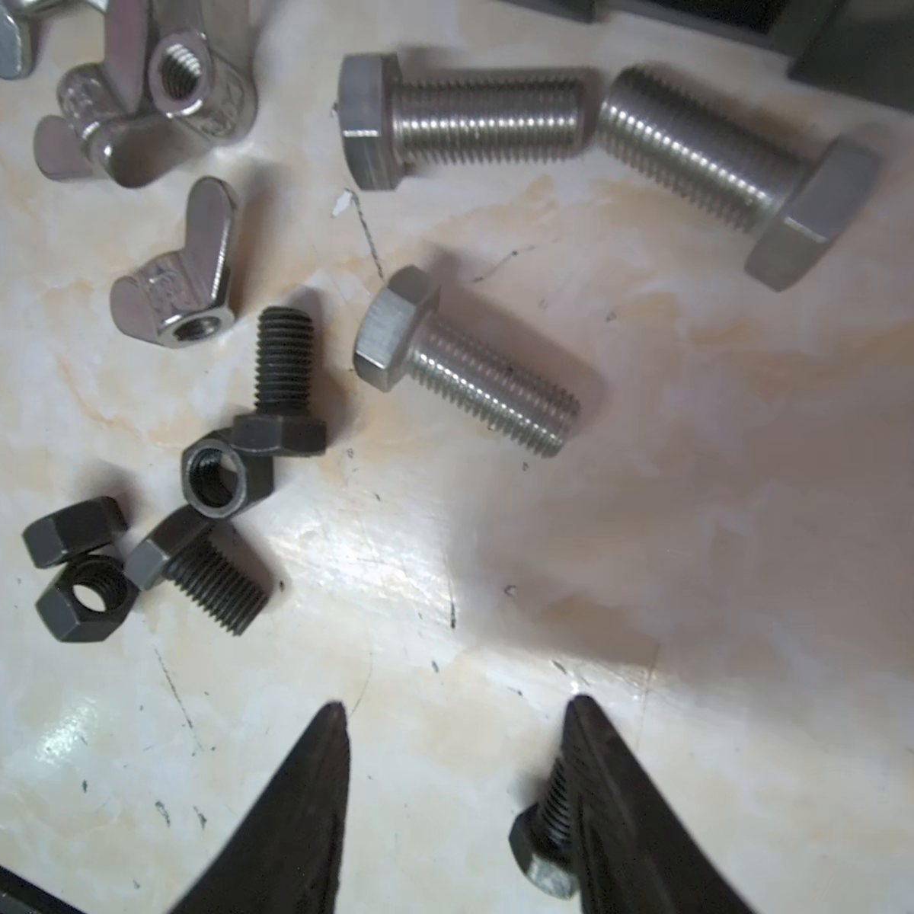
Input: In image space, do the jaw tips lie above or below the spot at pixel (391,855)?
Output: Above.
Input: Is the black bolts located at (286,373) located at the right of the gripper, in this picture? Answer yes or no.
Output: No.
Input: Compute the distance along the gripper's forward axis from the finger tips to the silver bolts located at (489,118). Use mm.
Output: 61 millimeters.
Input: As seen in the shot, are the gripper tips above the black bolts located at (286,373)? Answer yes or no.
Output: No.
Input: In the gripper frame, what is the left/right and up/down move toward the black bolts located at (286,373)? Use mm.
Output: Left 43 millimeters and up 47 millimeters.
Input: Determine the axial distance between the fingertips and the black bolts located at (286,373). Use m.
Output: 0.06 meters.
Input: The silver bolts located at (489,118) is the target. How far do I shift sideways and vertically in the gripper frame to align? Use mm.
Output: Right 5 millimeters and up 97 millimeters.
